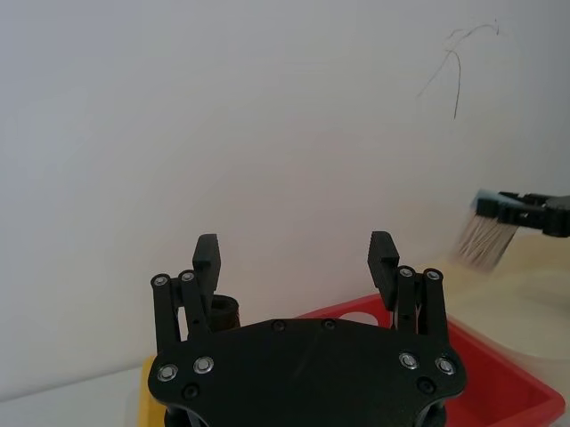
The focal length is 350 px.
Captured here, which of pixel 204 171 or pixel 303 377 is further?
pixel 204 171

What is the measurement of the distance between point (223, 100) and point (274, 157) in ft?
0.34

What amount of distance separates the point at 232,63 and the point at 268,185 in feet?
0.55

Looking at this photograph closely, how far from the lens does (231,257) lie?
1.687ft

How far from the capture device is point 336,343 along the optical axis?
11.2 cm

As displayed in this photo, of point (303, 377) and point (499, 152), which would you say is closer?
point (303, 377)

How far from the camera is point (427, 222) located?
60.9 cm

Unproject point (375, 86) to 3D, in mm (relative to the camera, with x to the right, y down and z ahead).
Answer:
(128, -181, 492)

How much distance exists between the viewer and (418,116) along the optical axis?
530 mm

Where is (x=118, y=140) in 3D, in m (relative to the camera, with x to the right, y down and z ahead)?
(-0.196, -0.089, 0.414)

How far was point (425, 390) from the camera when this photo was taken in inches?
3.88

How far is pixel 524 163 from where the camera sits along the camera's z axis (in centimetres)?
63.5

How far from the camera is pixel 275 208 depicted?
1.705ft

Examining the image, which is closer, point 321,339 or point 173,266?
point 321,339

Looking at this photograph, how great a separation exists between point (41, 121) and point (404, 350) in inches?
17.16

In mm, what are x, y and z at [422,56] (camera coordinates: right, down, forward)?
(199, -228, 501)

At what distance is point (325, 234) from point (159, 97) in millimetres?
310

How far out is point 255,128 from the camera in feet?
1.51

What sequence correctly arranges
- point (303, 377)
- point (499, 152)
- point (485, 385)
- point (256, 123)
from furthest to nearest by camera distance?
point (499, 152) > point (256, 123) > point (485, 385) > point (303, 377)

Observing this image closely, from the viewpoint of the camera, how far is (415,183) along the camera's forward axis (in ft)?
1.89

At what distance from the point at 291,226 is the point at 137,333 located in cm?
26.7

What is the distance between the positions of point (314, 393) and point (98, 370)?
0.49 meters

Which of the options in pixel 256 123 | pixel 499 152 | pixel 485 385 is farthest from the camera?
pixel 499 152
